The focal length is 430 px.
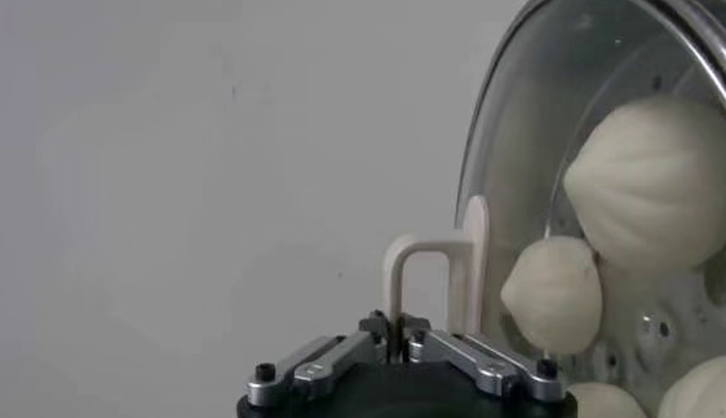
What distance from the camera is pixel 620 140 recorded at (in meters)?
0.173

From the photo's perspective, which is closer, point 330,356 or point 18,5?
point 330,356

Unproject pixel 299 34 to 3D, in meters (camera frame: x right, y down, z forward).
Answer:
(-0.074, -0.202, 0.500)

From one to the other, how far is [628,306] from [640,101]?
11.3 cm

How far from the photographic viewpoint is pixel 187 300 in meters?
0.540

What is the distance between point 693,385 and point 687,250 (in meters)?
0.053

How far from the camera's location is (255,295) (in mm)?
540

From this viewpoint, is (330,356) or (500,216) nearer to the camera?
(330,356)

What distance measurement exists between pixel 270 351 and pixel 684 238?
49.5 cm

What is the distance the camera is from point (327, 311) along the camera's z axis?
0.553 m

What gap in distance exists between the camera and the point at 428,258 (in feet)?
1.836

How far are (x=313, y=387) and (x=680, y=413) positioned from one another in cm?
12.2

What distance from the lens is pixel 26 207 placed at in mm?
522

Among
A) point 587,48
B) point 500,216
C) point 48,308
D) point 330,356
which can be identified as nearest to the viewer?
point 330,356

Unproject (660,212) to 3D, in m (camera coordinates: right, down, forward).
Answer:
(0.114, 0.001, 0.159)

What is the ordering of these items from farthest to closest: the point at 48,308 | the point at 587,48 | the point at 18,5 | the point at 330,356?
the point at 48,308, the point at 18,5, the point at 587,48, the point at 330,356

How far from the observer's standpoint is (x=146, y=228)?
527 millimetres

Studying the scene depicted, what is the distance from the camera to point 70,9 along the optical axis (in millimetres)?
495

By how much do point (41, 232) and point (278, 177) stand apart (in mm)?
302

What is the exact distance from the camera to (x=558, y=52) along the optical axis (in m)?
0.221

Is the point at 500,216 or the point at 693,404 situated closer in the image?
the point at 693,404

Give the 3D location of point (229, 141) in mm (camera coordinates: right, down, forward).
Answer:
(-160, -80, 512)

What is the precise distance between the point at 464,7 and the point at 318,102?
0.206 m
